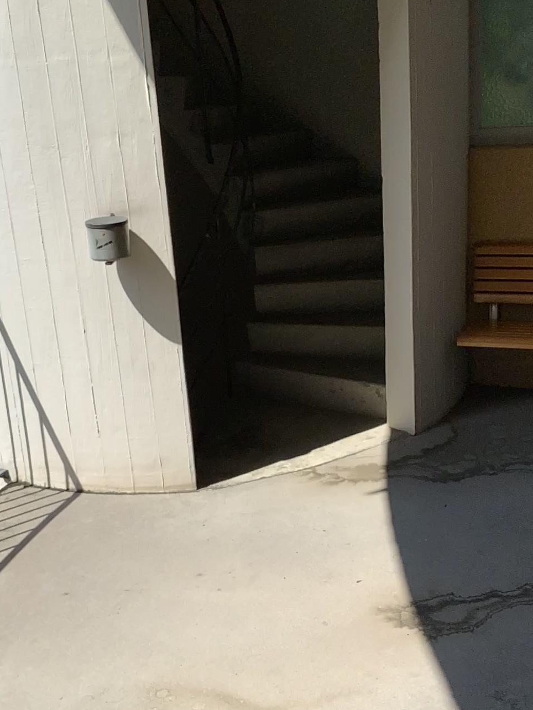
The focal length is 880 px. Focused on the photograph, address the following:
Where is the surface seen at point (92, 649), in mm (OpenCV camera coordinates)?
(-519, 878, 2667)

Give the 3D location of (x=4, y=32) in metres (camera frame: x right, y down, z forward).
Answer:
(-0.95, -1.18, 3.25)

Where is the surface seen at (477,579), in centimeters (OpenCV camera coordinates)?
(69, 74, 289)

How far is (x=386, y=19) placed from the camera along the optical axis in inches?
142

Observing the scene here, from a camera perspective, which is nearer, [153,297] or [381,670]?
[381,670]

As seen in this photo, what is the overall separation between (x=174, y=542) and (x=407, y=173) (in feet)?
5.97

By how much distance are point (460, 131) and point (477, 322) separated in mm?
1007

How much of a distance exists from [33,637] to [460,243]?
9.06ft

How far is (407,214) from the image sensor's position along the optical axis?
3.82 meters

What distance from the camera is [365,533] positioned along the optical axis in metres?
3.24

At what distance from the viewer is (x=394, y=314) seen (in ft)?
13.0

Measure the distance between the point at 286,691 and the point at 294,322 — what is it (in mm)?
2688

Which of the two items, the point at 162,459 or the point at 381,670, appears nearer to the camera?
the point at 381,670

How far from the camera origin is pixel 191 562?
3120 millimetres

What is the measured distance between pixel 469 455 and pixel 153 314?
4.89 feet

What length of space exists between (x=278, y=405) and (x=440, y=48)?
74.3 inches

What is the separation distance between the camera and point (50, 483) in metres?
3.81

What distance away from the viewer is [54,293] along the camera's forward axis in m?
3.52

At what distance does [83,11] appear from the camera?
3.16m

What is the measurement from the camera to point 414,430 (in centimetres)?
409
